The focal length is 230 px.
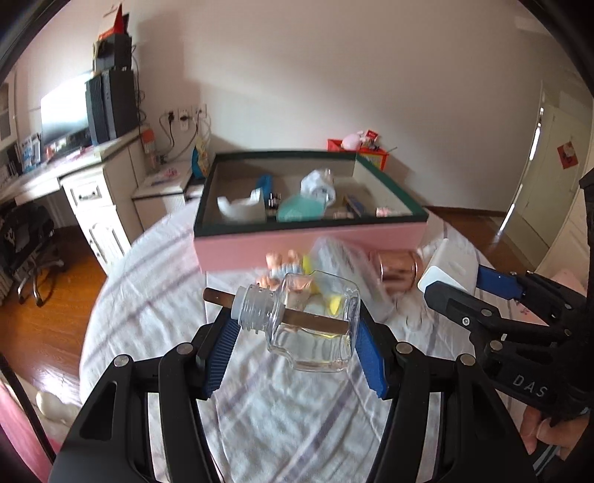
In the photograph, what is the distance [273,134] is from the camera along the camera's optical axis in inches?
48.38

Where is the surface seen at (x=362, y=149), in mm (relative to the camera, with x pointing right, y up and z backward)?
(410, 549, -1205)

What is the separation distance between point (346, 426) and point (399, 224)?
0.216 metres

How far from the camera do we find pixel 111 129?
0.719 metres

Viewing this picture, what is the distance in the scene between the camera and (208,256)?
22.2 cm

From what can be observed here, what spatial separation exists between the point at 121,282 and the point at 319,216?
24.9cm

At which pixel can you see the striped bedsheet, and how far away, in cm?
(156, 308), 19.0 cm

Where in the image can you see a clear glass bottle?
[312, 327]

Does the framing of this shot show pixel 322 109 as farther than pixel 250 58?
Yes

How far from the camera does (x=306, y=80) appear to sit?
3.439 feet

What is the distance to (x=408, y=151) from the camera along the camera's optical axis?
1412mm

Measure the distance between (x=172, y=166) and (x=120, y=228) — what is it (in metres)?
0.462

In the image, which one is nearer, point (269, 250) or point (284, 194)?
point (269, 250)

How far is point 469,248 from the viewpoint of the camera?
296 mm

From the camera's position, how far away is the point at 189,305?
199 millimetres

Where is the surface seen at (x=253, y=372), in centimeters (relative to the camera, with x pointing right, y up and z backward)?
(-3.0, -10.0, -15.8)

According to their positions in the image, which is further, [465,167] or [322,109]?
[465,167]

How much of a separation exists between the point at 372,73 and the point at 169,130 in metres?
1.254

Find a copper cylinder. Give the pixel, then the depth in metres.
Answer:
[397, 268], 0.208 metres

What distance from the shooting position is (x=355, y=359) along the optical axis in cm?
17.0
